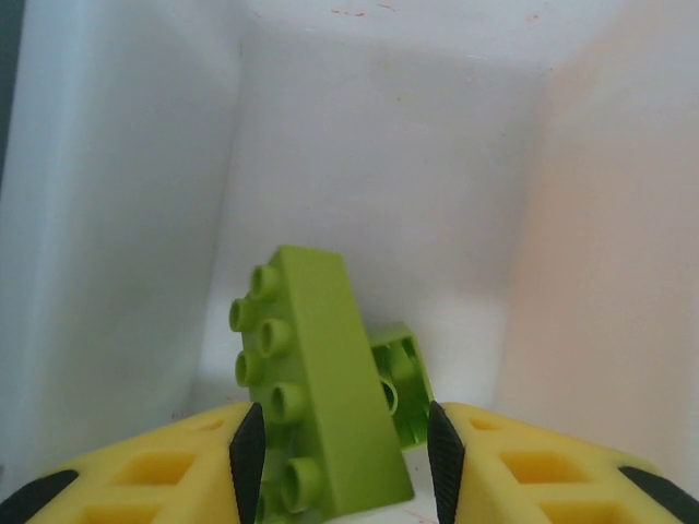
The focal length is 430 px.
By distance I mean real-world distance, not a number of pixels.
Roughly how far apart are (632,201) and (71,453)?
13.5 centimetres

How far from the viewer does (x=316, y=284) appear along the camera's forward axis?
105 mm

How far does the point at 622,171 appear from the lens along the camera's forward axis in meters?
0.102

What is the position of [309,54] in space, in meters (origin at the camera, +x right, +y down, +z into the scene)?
(-0.011, -0.067, 0.136)

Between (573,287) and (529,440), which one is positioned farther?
(573,287)

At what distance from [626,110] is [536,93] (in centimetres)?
4.1

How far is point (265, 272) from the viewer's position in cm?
10.6

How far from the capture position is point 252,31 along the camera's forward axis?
13.7 cm

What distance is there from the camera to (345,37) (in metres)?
0.135

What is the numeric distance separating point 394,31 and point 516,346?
0.353 feet

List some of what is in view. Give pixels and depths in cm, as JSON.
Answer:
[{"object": "white bin", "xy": [382, 164], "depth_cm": 13.8}, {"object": "smaller green brick", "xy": [404, 382], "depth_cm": 11.6}, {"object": "long lime green brick", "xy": [317, 382], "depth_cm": 9.0}]

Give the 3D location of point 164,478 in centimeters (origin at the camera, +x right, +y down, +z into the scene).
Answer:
(-3.0, 3.6, 7.0)

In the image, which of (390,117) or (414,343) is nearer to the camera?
(414,343)

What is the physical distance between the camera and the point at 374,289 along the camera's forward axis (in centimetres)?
13.9

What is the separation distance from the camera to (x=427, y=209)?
0.454ft

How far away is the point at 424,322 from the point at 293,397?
0.208 ft

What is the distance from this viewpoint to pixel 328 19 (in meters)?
0.131
